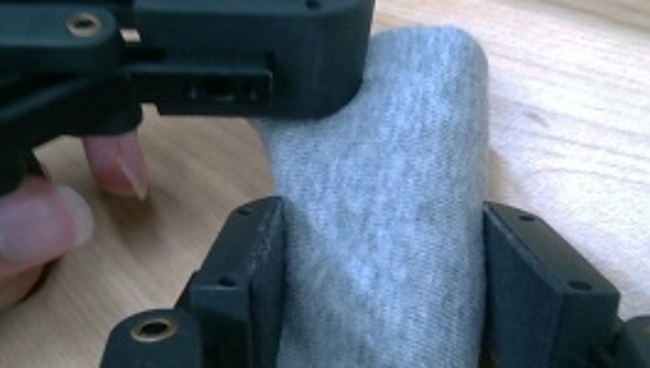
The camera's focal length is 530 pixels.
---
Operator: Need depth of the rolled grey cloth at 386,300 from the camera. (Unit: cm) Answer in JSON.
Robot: {"estimate_cm": 7.9}
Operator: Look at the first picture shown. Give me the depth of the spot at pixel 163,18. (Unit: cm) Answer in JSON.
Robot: {"estimate_cm": 9.0}
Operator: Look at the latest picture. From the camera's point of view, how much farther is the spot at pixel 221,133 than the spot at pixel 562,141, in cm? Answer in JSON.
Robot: {"estimate_cm": 4.4}
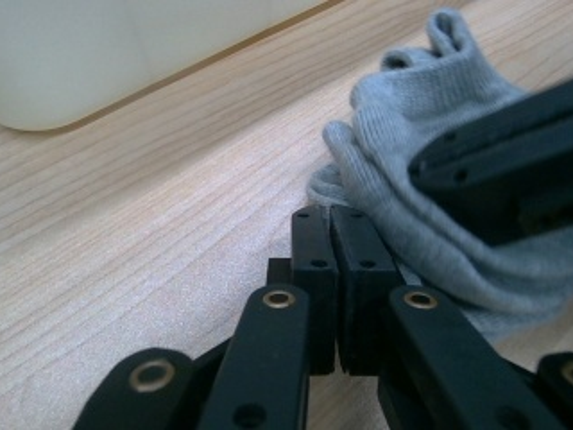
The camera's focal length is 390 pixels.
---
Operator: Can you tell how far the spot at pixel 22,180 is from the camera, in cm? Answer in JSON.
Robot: {"estimate_cm": 13.2}
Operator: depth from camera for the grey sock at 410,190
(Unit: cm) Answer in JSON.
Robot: {"estimate_cm": 7.8}
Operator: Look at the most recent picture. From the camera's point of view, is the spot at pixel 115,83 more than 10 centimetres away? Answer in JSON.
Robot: {"estimate": true}
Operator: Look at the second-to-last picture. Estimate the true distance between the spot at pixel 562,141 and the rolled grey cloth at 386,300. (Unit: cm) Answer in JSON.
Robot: {"estimate_cm": 6.3}
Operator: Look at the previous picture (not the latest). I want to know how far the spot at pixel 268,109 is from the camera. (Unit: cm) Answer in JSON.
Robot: {"estimate_cm": 9.2}
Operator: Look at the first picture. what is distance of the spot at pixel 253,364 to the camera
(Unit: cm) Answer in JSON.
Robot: {"estimate_cm": 6.9}
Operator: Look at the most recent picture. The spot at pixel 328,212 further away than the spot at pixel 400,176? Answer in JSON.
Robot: {"estimate": true}
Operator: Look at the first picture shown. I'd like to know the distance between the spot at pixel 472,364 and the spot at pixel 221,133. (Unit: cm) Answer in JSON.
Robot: {"estimate_cm": 10.7}
